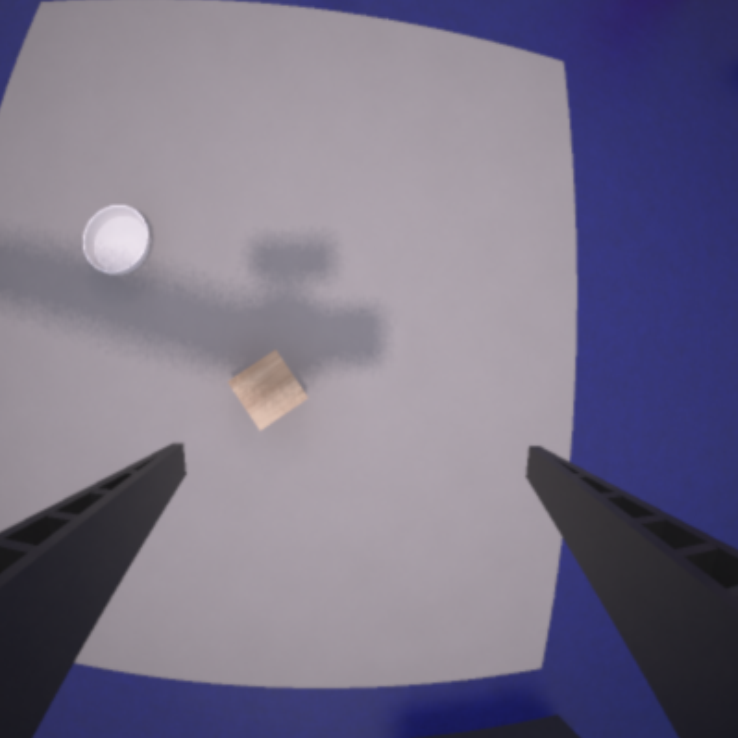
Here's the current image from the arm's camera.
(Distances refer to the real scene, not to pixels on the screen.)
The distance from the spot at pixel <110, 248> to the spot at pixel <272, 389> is 240mm.
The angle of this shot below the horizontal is 80°.
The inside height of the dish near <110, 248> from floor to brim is 24mm.
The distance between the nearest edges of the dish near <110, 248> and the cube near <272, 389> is 157mm.
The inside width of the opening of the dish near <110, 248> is 70mm.
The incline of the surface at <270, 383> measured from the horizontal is 0°.
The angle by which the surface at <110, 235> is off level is 1°.
